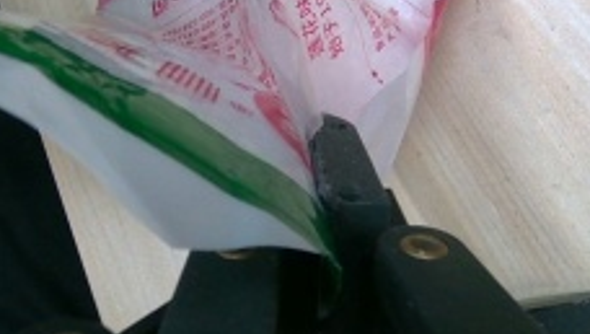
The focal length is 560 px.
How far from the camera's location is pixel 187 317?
0.062m

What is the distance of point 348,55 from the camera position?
165 millimetres

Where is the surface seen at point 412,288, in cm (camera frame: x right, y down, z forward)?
(1.3, 1.4, 6.6)

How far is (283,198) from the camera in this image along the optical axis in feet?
0.265

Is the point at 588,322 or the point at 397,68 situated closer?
the point at 588,322

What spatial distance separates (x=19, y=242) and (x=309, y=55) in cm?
24.6

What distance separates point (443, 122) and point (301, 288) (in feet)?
0.437

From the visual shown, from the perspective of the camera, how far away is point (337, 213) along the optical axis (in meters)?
0.081

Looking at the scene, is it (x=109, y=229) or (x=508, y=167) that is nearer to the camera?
(x=508, y=167)

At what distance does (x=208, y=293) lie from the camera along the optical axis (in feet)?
0.217

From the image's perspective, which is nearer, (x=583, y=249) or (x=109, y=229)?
(x=583, y=249)

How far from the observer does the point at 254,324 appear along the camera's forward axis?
0.062 m

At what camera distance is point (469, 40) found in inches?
7.99

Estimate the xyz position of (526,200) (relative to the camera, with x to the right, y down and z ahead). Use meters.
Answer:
(0.074, 0.010, 0.189)

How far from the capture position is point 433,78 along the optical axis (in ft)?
0.667

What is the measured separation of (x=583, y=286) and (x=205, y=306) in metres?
0.154

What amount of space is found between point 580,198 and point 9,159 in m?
0.311

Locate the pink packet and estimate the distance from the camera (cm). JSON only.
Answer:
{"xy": [311, 22], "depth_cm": 16.3}
